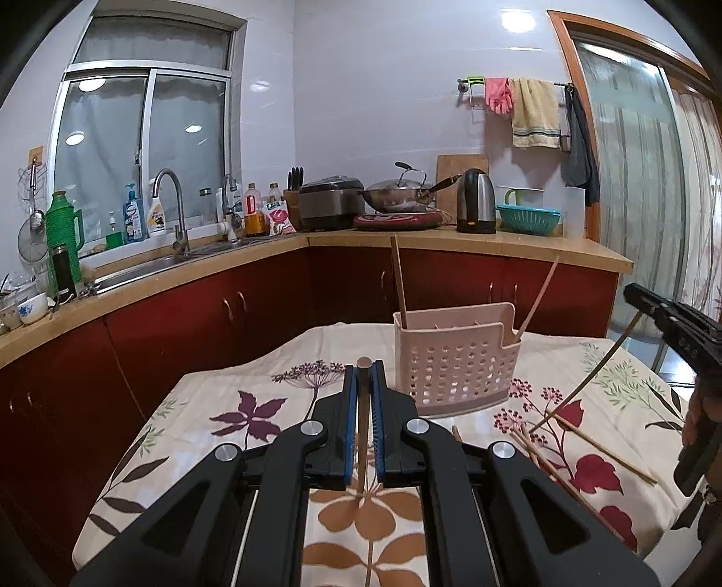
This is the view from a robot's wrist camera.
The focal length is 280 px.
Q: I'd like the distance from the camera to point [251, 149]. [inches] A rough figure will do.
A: 53 inches
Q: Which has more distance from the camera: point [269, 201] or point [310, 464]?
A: point [269, 201]
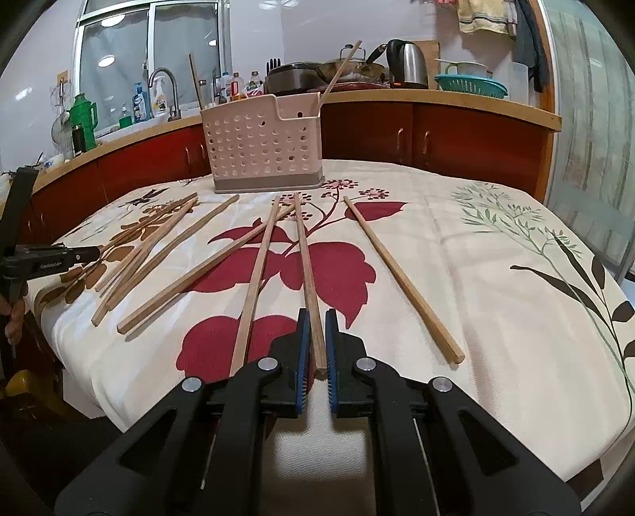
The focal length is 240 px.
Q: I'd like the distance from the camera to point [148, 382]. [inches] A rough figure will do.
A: 4 inches
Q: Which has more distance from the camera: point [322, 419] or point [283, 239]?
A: point [283, 239]
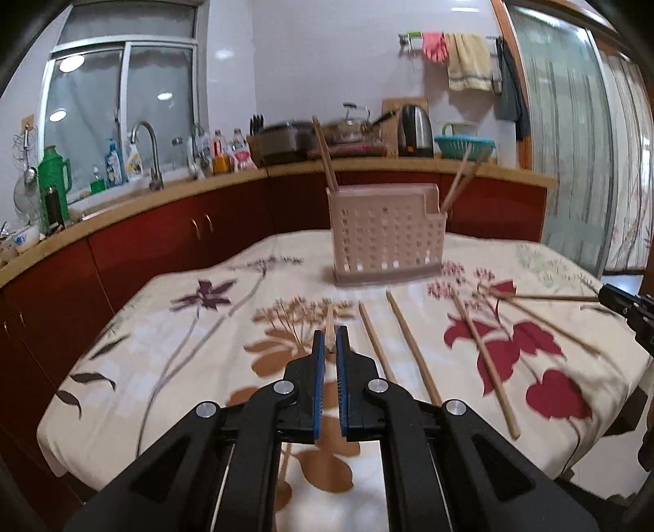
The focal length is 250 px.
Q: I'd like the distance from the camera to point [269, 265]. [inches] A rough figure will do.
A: 20 inches
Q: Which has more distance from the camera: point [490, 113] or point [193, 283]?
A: point [490, 113]
